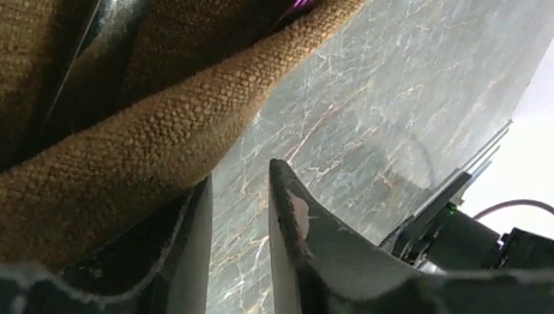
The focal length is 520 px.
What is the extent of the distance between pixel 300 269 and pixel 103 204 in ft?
0.126

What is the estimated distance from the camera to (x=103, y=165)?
0.088 m

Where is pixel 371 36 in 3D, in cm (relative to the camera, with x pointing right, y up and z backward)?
(3.7, 4.7, -20.2)

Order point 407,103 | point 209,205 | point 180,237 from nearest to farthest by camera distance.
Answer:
point 180,237, point 209,205, point 407,103

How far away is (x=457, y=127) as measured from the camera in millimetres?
446

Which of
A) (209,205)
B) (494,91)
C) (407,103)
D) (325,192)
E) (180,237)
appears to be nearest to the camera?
(180,237)

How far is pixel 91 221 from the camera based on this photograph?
9.3 cm

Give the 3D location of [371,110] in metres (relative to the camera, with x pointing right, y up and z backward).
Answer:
(0.044, 0.022, -0.248)

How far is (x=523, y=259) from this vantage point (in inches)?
19.91

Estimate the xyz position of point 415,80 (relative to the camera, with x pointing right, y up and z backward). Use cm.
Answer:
(7.4, 4.1, -28.1)

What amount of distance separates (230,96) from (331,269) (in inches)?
1.63

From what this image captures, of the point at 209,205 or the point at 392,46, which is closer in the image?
the point at 209,205

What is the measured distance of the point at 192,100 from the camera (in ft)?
0.316

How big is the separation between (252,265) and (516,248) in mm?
377

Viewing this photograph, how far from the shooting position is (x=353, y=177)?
27.9 centimetres

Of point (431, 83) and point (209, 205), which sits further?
point (431, 83)

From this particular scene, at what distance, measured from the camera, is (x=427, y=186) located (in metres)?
0.474

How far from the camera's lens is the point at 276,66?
0.360 ft

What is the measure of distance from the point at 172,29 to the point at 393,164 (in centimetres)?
25.6

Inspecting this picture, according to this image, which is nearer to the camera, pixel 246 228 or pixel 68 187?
pixel 68 187

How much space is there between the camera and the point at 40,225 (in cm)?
8.5

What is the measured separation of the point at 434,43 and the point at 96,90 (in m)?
0.220
